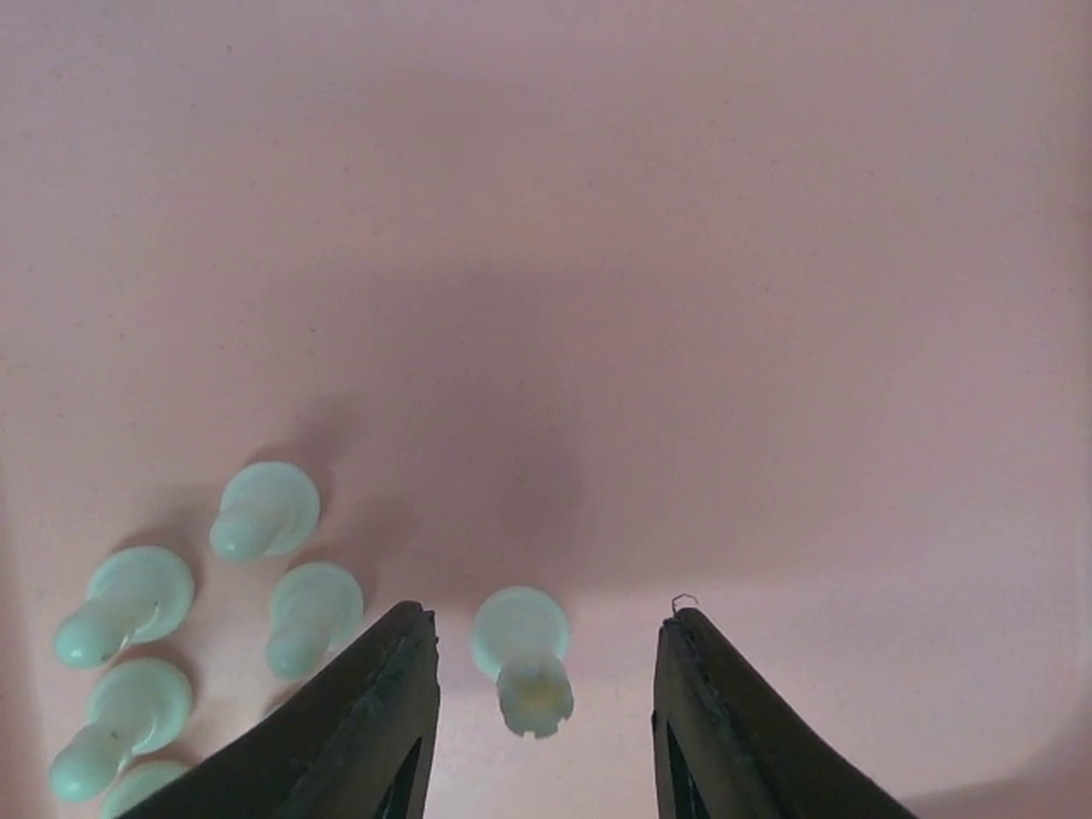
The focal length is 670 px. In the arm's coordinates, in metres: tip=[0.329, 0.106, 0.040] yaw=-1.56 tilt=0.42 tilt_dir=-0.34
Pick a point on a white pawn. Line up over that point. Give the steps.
White pawn: pixel (142, 587)
Where the gripper would land: (534, 588)
Offset right in the image ≈ -0.064 m
Offset up in the image ≈ 0.005 m
Image right, in the arm's axes = (cos(yaw), sin(yaw)) = (cos(-1.56), sin(-1.56)) = (0.011, -1.000)
Image up, in the arm's axes = (-sin(yaw), cos(yaw)) = (1.000, 0.011)
Move = offset right × image right + offset up × image up = -0.064 × (0.011, -1.000) + 0.005 × (1.000, 0.011) = (0.004, 0.064) m
Target = tip + move = (0.329, 0.106) + (0.004, 0.064) = (0.333, 0.170) m
Distance to move = √(0.004² + 0.064²) = 0.064 m
Lined up to begin with (within 0.02 m)? 0.064 ≥ 0.02, so no
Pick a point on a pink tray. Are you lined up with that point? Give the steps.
Pink tray: pixel (627, 306)
Where the gripper would land: (534, 588)
Offset right in the image ≈ 0.017 m
Offset up in the image ≈ 0.051 m
Image right, in the arm's axes = (cos(yaw), sin(yaw)) = (cos(-1.56), sin(-1.56)) = (0.011, -1.000)
Image up, in the arm's axes = (-sin(yaw), cos(yaw)) = (1.000, 0.011)
Move = offset right × image right + offset up × image up = 0.017 × (0.011, -1.000) + 0.051 × (1.000, 0.011) = (0.051, -0.016) m
Target = tip + move = (0.329, 0.106) + (0.051, -0.016) = (0.380, 0.090) m
Distance to move = √(0.051² + (-0.016)²) = 0.053 m
Lined up (within 0.02 m)? 0.053 ≥ 0.02, so no
